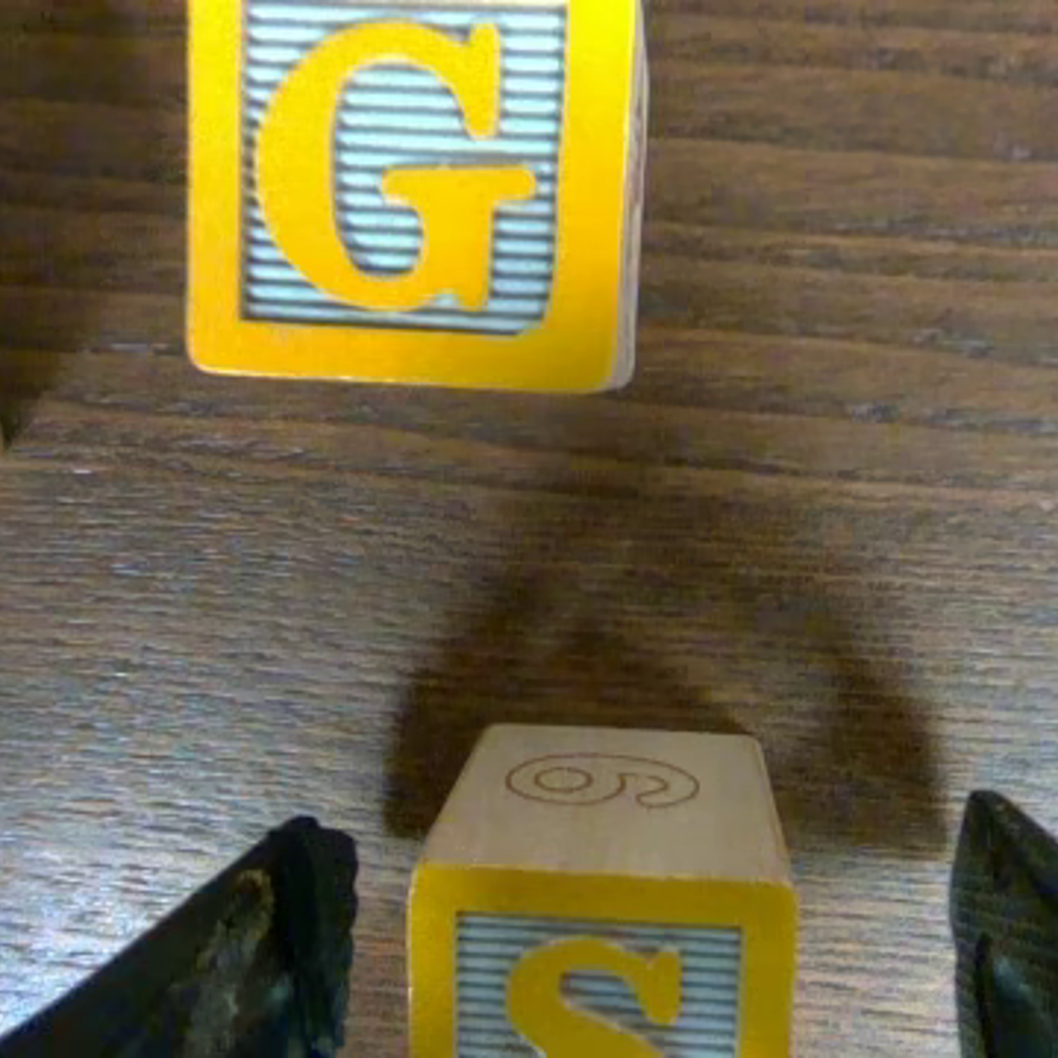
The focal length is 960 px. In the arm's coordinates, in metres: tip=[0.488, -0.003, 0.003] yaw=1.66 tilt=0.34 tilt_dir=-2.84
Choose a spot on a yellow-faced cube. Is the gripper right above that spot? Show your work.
Yellow-faced cube: pixel (418, 210)
Where the gripper would land: (609, 868)
Error right in the image ≈ -0.013 m
Error up in the image ≈ 0.060 m
Image right, in the arm's axes = (cos(yaw), sin(yaw)) = (cos(1.66), sin(1.66)) = (-0.089, 0.996)
Image up, in the arm's axes = (-sin(yaw), cos(yaw)) = (-0.996, -0.089)
Move = error right · image right + error up · image up = -0.013 · (-0.089, 0.996) + 0.060 · (-0.996, -0.089) = (-0.059, -0.018) m
New position = tip + move = (0.488, -0.003) + (-0.059, -0.018) = (0.429, -0.021) m
Length of the move = √((-0.059)² + (-0.018)²) = 0.062 m
Lined up (within 0.02 m)? 0.062 ≥ 0.02, so no
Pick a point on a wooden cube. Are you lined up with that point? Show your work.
Wooden cube: pixel (601, 900)
Where the gripper would land: (609, 868)
Error right in the image ≈ 0.001 m
Error up in the image ≈ 0.008 m (measured parallel to the ground, though from here the point appears below the landing spot)
Image right, in the arm's axes = (cos(yaw), sin(yaw)) = (cos(1.66), sin(1.66)) = (-0.089, 0.996)
Image up, in the arm's axes = (-sin(yaw), cos(yaw)) = (-0.996, -0.089)
Move = error right · image right + error up · image up = 0.001 · (-0.089, 0.996) + 0.008 · (-0.996, -0.089) = (-0.008, 0.000) m
New position = tip + move = (0.488, -0.003) + (-0.008, 0.000) = (0.480, -0.003) m
Length of the move = √((-0.008)² + 0.000²) = 0.008 m
Lined up (within 0.02 m)? 0.008 < 0.02, so yes
